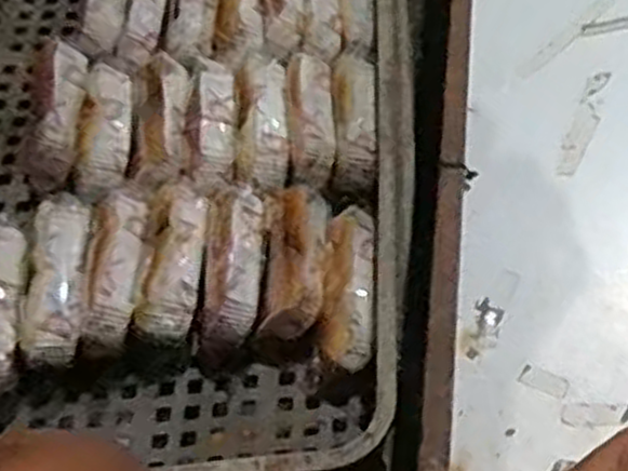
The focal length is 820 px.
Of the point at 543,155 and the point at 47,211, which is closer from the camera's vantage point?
the point at 543,155

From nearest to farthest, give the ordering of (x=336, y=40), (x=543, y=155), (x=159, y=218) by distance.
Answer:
(x=543, y=155) → (x=159, y=218) → (x=336, y=40)

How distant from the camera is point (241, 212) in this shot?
74.5cm

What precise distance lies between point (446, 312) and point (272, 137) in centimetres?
32.0

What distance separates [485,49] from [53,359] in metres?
0.416

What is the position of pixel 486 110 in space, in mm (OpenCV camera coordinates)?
(128, -93, 597)

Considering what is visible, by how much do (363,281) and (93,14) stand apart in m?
0.401

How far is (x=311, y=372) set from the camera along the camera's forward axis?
713mm

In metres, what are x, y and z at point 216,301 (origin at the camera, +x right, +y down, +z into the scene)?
(-0.069, 0.053, 0.711)

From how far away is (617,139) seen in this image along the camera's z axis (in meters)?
0.558

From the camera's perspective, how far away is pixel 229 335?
2.332 ft

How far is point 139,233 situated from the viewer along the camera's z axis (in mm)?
746

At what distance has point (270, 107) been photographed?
79.8 cm

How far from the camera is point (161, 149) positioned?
0.791 meters

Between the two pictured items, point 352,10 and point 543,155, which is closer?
point 543,155

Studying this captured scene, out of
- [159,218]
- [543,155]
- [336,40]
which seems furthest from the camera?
[336,40]

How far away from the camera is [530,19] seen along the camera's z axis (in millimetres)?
629

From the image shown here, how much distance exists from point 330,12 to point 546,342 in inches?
18.57

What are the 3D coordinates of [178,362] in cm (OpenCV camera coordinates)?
(-10.1, 10.5, 74.3)

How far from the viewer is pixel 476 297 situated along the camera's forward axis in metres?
0.522

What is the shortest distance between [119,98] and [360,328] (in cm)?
32.0

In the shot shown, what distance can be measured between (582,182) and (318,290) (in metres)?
0.247
